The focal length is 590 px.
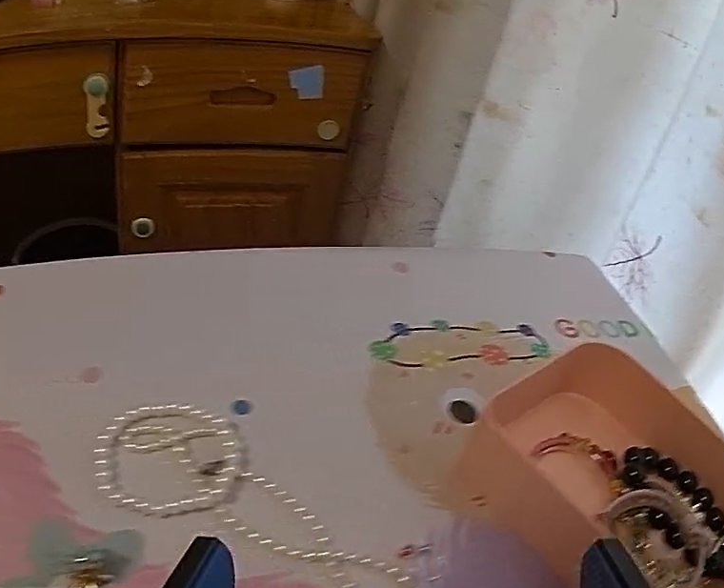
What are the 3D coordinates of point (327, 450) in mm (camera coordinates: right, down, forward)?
(-19, 81, 297)

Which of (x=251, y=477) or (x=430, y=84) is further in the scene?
(x=430, y=84)

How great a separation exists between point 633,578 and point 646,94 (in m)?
0.487

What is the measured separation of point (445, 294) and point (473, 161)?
177mm

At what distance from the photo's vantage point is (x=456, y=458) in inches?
12.14

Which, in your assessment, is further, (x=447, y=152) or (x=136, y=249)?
(x=136, y=249)

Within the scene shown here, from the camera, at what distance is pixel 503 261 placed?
1.580ft

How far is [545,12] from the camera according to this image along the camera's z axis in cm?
44.1

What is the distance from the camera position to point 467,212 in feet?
1.853

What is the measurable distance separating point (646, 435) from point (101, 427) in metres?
0.325

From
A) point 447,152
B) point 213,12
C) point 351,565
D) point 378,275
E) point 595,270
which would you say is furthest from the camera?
point 213,12

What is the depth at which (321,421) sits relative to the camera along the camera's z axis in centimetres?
31.2

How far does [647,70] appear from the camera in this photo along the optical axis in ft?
1.492

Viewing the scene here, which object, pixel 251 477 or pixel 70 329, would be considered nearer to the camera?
pixel 251 477

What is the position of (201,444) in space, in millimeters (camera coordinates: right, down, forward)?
(-83, 74, 285)

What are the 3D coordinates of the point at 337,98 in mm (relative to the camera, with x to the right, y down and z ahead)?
(-36, -277, 797)

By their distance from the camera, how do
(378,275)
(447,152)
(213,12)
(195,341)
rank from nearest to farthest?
(195,341)
(378,275)
(447,152)
(213,12)

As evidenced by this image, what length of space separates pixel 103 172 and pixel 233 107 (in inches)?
8.06

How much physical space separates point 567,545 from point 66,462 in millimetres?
252

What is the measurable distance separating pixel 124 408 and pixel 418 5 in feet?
2.076

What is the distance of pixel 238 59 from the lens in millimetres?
723

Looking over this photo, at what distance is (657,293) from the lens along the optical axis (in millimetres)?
439

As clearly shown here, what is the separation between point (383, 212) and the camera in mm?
786
